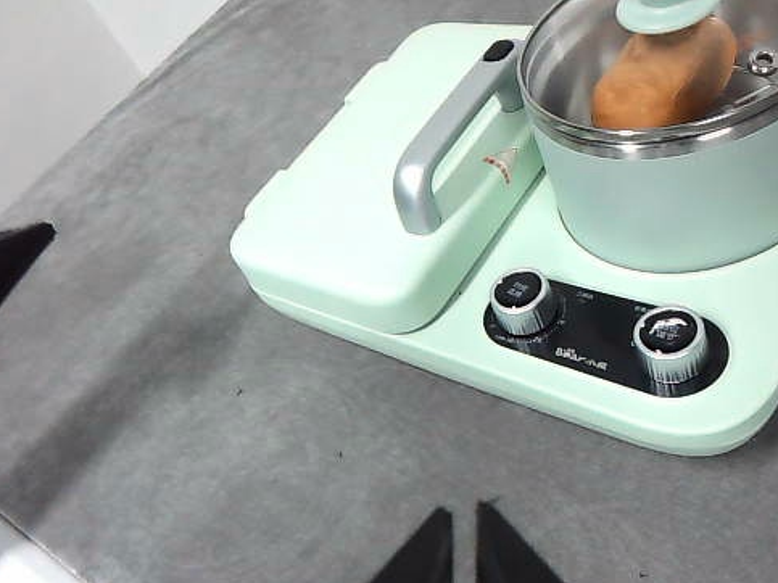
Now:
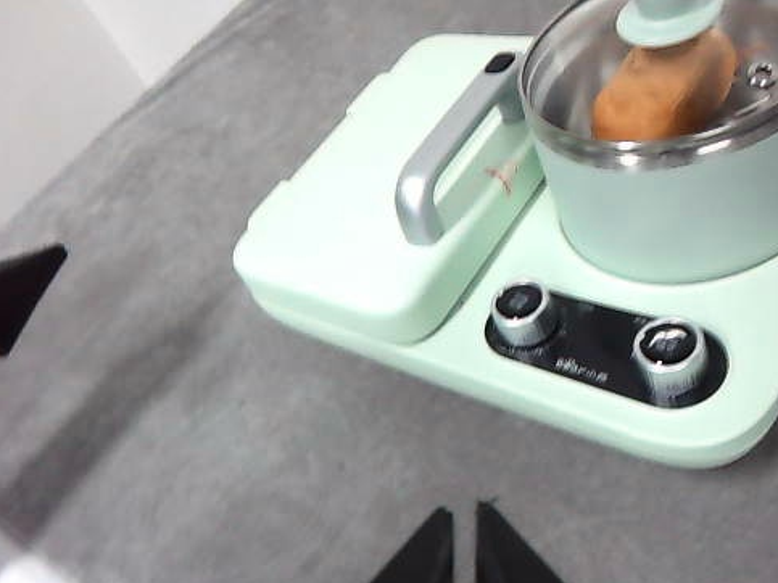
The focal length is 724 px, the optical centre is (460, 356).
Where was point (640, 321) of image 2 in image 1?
[640, 309]
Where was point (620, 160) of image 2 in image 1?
[620, 148]
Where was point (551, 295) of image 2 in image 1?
[550, 283]
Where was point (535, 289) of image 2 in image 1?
[534, 277]
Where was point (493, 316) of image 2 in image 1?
[492, 304]
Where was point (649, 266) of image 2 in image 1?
[650, 254]
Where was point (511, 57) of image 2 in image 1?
[510, 45]
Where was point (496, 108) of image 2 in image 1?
[495, 96]
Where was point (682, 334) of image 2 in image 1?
[681, 322]
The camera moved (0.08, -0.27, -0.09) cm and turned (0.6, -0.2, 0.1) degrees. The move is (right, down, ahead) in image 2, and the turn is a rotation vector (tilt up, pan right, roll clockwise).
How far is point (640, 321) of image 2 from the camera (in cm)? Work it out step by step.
In image 1: (640, 309)
Lens distortion: small
Without the rotation = (640, 309) rotated by (-0.6, 0.2, -0.1) degrees = (642, 316)
Shift in y = 316 - 321 = -5 px, too small to triangulate
Estimated depth ≈ 38.2 cm
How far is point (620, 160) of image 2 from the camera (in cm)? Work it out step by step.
In image 1: (620, 148)
Lens distortion: small
Without the rotation = (620, 148) rotated by (-0.6, 0.2, -0.1) degrees = (622, 156)
Shift in y = 156 - 160 = -4 px, too small to triangulate
Estimated depth ≈ 33.9 cm
